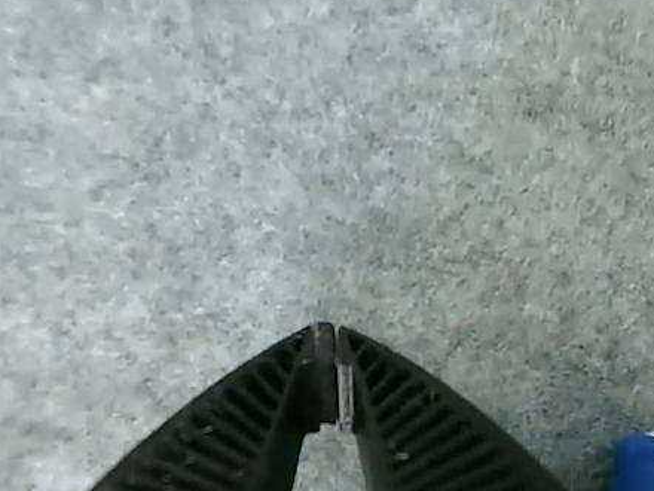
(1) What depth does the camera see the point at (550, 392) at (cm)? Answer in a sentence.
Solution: The depth of the point at (550, 392) is 14.3 cm.
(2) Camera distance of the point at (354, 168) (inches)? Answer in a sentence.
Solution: The point at (354, 168) is at a depth of 5.3 in.
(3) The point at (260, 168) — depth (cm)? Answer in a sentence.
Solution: The range from the camera to the point at (260, 168) is 13.4 cm.
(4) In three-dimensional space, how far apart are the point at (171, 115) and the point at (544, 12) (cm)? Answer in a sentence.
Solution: The Euclidean distance from the point at (171, 115) to the point at (544, 12) measures 7.7 cm.
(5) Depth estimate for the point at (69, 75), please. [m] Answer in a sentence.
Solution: From the lens, the point at (69, 75) is about 0.130 m away.
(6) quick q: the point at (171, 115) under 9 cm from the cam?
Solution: no
